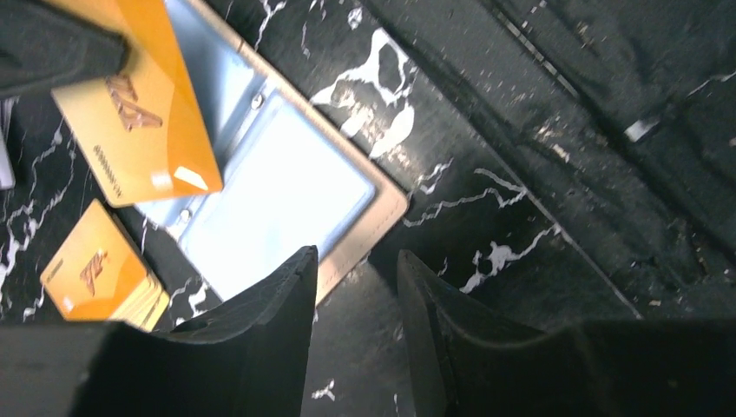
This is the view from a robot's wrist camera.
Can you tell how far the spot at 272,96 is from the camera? approximately 15.8 centimeters
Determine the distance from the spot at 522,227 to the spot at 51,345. approximately 13.8 centimeters
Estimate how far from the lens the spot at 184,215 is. approximately 18.9 centimeters
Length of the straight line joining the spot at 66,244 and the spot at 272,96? approximately 17.4 centimeters
